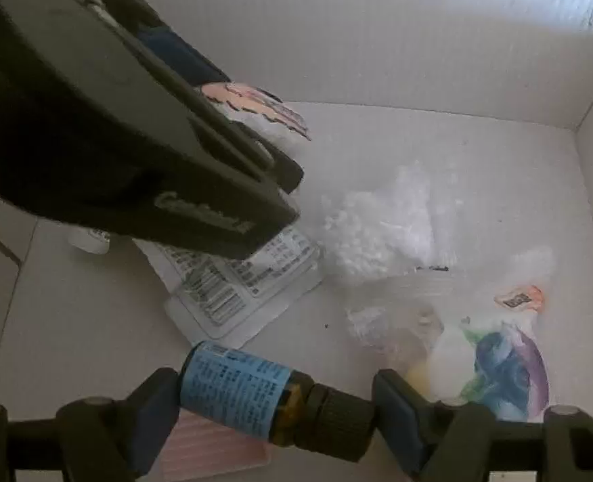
Which is more close to camera, the surface at x=411, y=81 or the surface at x=155, y=339? -> the surface at x=155, y=339
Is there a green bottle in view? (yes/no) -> no
Find a blue-labelled amber dropper bottle and give the pixel. Write "unknown" for anything that's not in the picture. -> x=271, y=399
